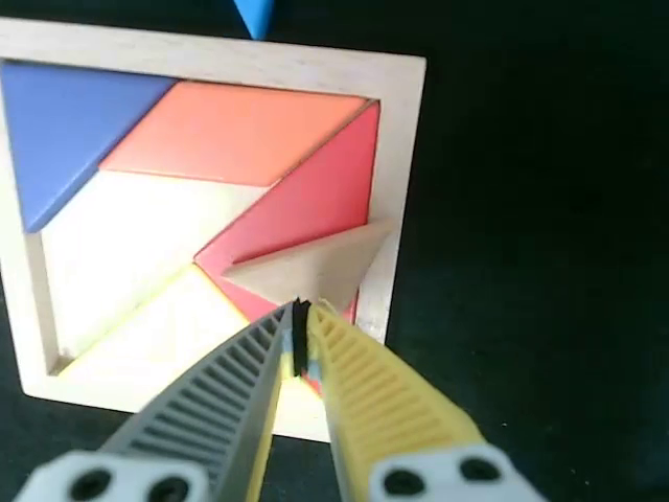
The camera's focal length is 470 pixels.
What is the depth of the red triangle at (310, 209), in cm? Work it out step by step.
Real size ≈ 2.0 cm
Edge pixels: (283, 179), (333, 234)
Apparent size = sqrt((333 - 283)^2 + (234 - 179)^2) = 74 px
Distance = focal length * real size / apparent size = 470 * 2.0 / 74 = 12.7 cm
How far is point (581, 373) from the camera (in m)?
0.143
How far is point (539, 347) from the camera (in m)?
0.142
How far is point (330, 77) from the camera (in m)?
0.118
